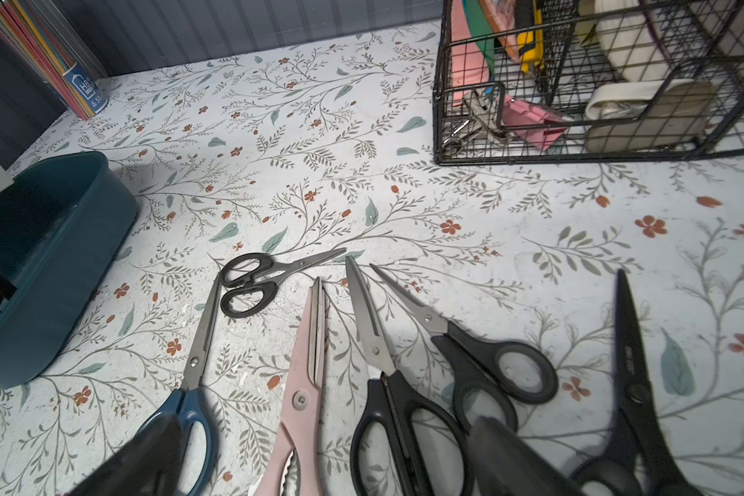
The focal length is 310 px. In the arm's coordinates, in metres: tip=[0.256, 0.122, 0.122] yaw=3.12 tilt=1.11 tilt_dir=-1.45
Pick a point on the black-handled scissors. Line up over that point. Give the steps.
Black-handled scissors: pixel (243, 284)
Going straight down, the gripper lands at: (381, 464)
Gap right in the image ≈ -0.116 m
Gap up in the image ≈ 0.132 m
Image right, in the arm's axes = (cos(yaw), sin(yaw)) = (cos(3.12), sin(3.12)) = (-1.000, 0.022)
Image up, in the arm's axes = (-sin(yaw), cos(yaw)) = (-0.022, -1.000)
Move = gap right × image right + gap up × image up = -0.116 × (-1.000, 0.022) + 0.132 × (-0.022, -1.000) = (0.113, -0.135) m
New position = tip + move = (0.256, 0.122) + (0.113, -0.135) = (0.369, -0.013) m
Length of the move = √(0.113² + (-0.135)²) = 0.176 m
Already lined up (within 0.02 m)? 0.176 ≥ 0.02, so no
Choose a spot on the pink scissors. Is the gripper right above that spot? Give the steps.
Pink scissors: pixel (301, 408)
Going straight down, the gripper lands at: (381, 464)
Gap right in the image ≈ -0.052 m
Gap up in the image ≈ 0.030 m
Image right, in the arm's axes = (cos(yaw), sin(yaw)) = (cos(3.12), sin(3.12)) = (-1.000, 0.022)
Image up, in the arm's axes = (-sin(yaw), cos(yaw)) = (-0.022, -1.000)
Move = gap right × image right + gap up × image up = -0.052 × (-1.000, 0.022) + 0.030 × (-0.022, -1.000) = (0.051, -0.031) m
New position = tip + move = (0.256, 0.122) + (0.051, -0.031) = (0.307, 0.091) m
Length of the move = √(0.051² + (-0.031)²) = 0.060 m
Lined up (within 0.02 m)? 0.060 ≥ 0.02, so no
